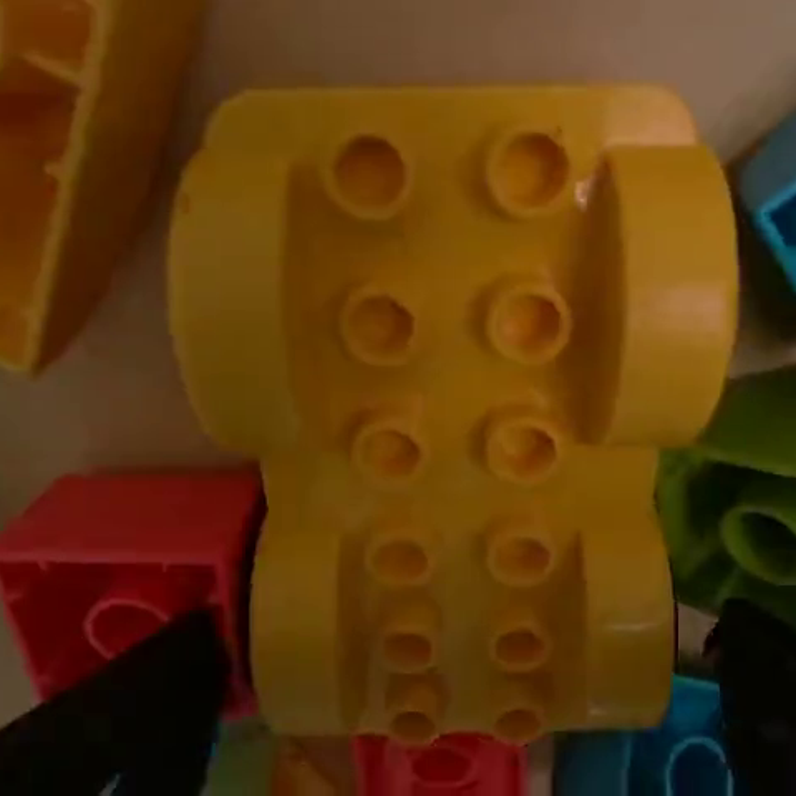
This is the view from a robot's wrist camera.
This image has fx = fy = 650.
1. The red brick near <141, 523> is the target. How far do I shift sideways and vertically to align?
45 millimetres left, 19 millimetres up.
2. What is the distance between the camera and the red brick near <141, 523>?
88 millimetres.
